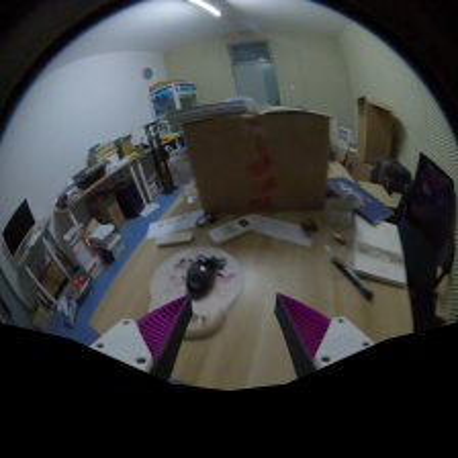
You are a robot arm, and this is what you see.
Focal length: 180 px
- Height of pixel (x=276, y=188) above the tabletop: 87 mm
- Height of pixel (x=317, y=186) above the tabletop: 88 mm
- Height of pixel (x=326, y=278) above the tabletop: 0 mm
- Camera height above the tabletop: 336 mm
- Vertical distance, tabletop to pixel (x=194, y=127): 301 mm
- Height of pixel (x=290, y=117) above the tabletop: 303 mm
